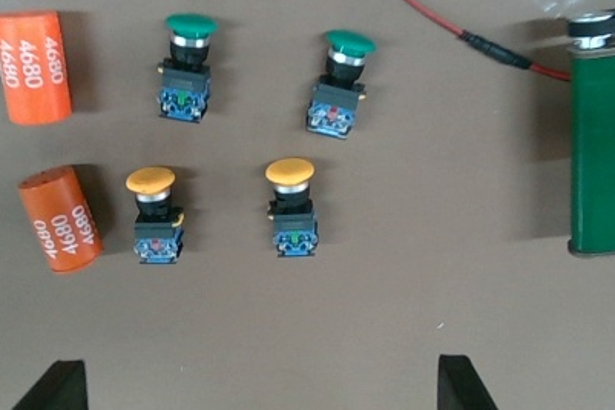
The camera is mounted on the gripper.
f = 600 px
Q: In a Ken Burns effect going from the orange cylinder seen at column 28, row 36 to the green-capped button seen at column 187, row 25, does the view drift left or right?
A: right
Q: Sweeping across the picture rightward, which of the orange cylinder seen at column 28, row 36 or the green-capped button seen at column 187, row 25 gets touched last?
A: the green-capped button
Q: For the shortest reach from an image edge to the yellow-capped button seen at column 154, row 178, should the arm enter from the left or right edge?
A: left
